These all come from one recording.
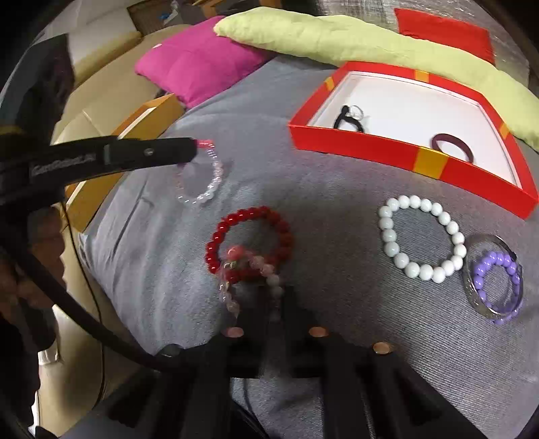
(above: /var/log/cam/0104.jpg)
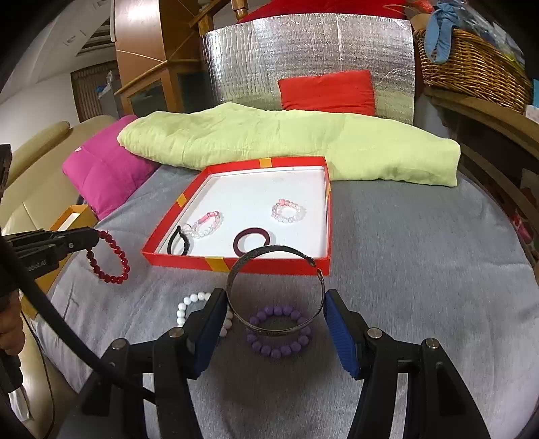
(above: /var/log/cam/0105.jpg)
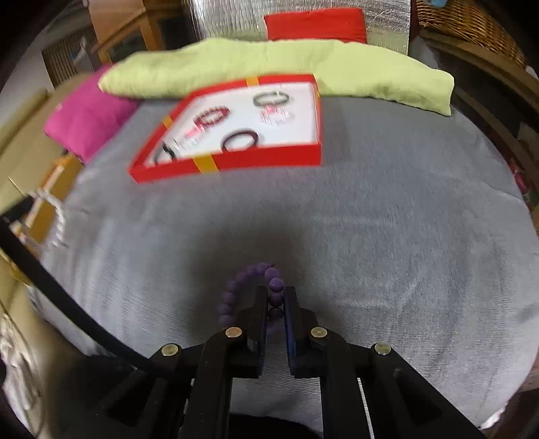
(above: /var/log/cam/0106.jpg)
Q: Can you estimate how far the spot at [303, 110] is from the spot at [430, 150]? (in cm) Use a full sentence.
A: The Euclidean distance from the spot at [430, 150] to the spot at [303, 110] measures 20.2cm.
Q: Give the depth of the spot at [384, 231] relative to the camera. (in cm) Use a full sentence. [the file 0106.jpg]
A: The picture puts the spot at [384, 231] at a depth of 16.0cm.
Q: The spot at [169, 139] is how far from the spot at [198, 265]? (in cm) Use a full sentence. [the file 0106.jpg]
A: From the spot at [198, 265] to the spot at [169, 139] it is 25.8cm.
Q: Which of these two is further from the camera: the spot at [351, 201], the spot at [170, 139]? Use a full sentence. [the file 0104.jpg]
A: Of the spot at [351, 201] and the spot at [170, 139], the more remote from the camera is the spot at [351, 201].
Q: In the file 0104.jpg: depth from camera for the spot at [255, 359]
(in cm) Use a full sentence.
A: Seen from the camera, the spot at [255, 359] lies at a depth of 7.0cm.
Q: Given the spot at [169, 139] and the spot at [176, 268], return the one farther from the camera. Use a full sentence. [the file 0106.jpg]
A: Ranking the spot at [169, 139] and the spot at [176, 268] by depth, the farther comes out as the spot at [169, 139].
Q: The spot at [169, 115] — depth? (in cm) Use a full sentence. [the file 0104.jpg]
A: From where the picture was taken, the spot at [169, 115] is about 36.1cm away.
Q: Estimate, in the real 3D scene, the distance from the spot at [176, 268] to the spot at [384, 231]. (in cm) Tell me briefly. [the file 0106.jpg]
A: The spot at [176, 268] and the spot at [384, 231] are 18.6cm apart.
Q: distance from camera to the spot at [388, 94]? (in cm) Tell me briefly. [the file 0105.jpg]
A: The camera depth at the spot at [388, 94] is 63.1cm.
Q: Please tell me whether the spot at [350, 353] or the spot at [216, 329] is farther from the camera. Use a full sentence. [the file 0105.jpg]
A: Given the spot at [350, 353] and the spot at [216, 329], the farther one from the lens is the spot at [216, 329].
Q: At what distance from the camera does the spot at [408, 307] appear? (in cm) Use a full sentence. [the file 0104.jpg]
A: Looking through the camera, the spot at [408, 307] is about 9.6cm away.
